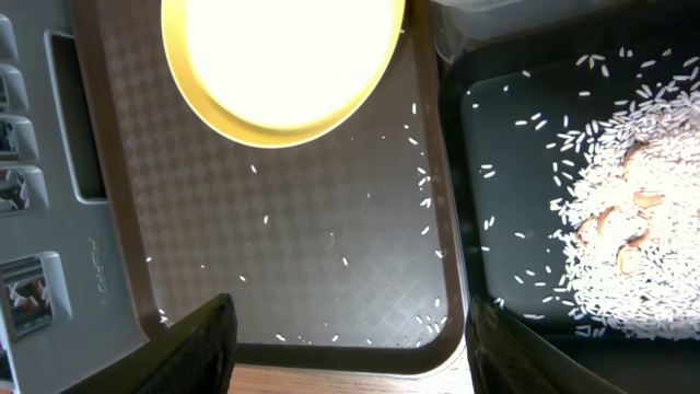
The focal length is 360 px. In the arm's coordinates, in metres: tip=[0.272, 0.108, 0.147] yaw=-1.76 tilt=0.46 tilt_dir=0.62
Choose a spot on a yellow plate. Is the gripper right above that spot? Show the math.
Yellow plate: pixel (273, 99)
Where the gripper would land: (424, 222)
Error right in the picture: about -0.112 m
Error up in the picture: about 0.086 m
Picture right, in the arm's axes = (cos(yaw), sin(yaw)) = (cos(-1.76), sin(-1.76)) = (-0.188, -0.982)
Picture up, in the arm's axes = (-sin(yaw), cos(yaw)) = (0.982, -0.188)
Move = error right * picture right + error up * picture up = -0.112 * (-0.188, -0.982) + 0.086 * (0.982, -0.188) = (0.106, 0.094) m
Target = tip + move = (0.272, 0.108) + (0.106, 0.094) = (0.378, 0.202) m
Length of the move = sqrt(0.106^2 + 0.094^2) = 0.142 m
Lined up (within 0.02 m)? 0.142 >= 0.02, so no
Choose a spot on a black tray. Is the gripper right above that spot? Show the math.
Black tray: pixel (648, 27)
Where the gripper would land: (424, 222)
Error right in the picture: about 0.112 m
Error up in the picture: about 0.112 m
Picture right, in the arm's axes = (cos(yaw), sin(yaw)) = (cos(-1.76), sin(-1.76)) = (-0.188, -0.982)
Picture up, in the arm's axes = (-sin(yaw), cos(yaw)) = (0.982, -0.188)
Move = error right * picture right + error up * picture up = 0.112 * (-0.188, -0.982) + 0.112 * (0.982, -0.188) = (0.089, -0.131) m
Target = tip + move = (0.272, 0.108) + (0.089, -0.131) = (0.361, -0.023) m
Length of the move = sqrt(0.089^2 + (-0.131)^2) = 0.158 m
Lined up (within 0.02 m)? 0.158 >= 0.02, so no
